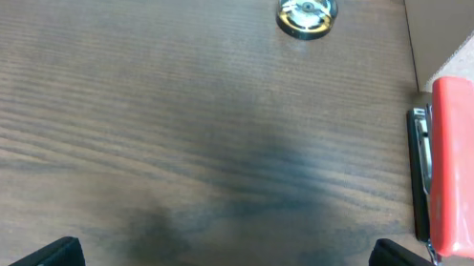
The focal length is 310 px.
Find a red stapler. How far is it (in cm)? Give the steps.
Location: (443, 125)
Endpoints: (441, 78), (455, 255)
Apparent size = √((455 - 441)² + (255 - 78)²) = 178 px
True size ≈ 9.7 cm
Depth = focal length × true size / apparent size = 310 × 9.7 / 178 = 16.9 cm
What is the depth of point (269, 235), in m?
0.174
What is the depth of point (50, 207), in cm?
17.9
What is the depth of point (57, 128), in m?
0.203
